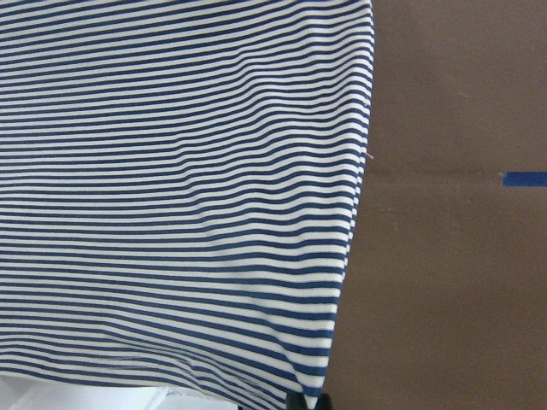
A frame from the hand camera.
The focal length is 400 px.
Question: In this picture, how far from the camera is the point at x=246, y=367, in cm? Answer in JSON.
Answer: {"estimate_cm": 17.8}

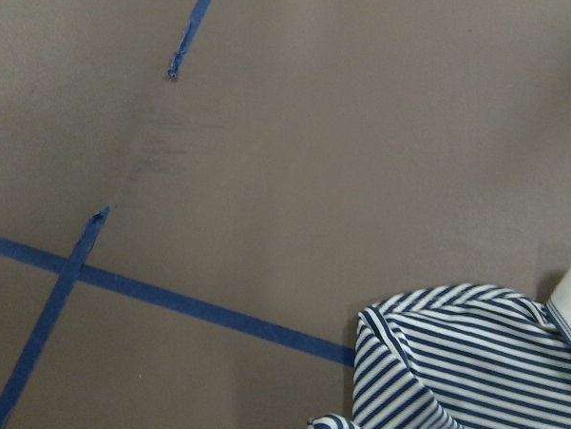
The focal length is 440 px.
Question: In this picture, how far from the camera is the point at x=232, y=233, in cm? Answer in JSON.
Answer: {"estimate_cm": 27.8}

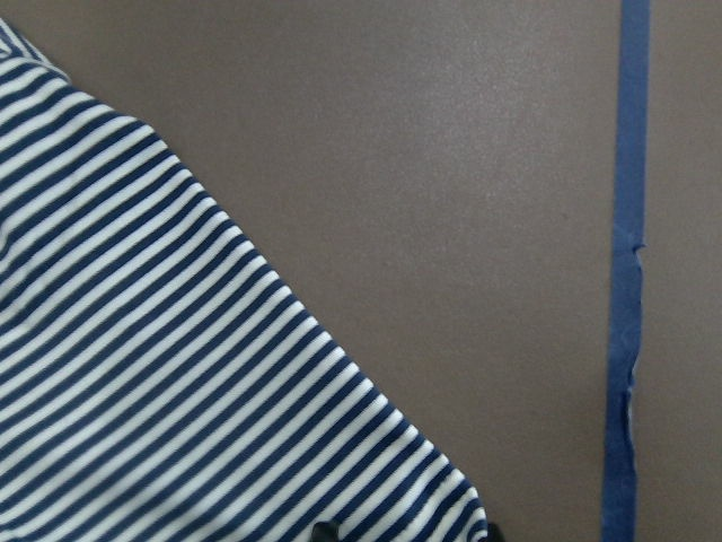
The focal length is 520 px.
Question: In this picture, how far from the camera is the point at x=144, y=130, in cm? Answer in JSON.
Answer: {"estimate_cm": 16.9}

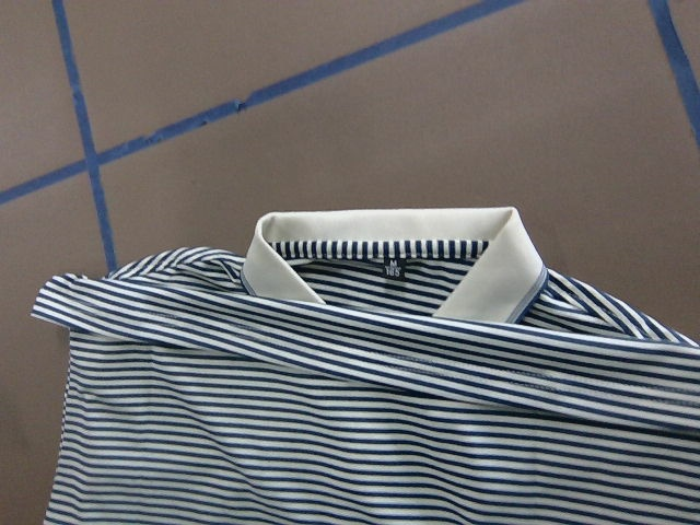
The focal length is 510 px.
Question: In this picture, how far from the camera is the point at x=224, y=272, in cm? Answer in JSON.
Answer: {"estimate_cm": 33.6}

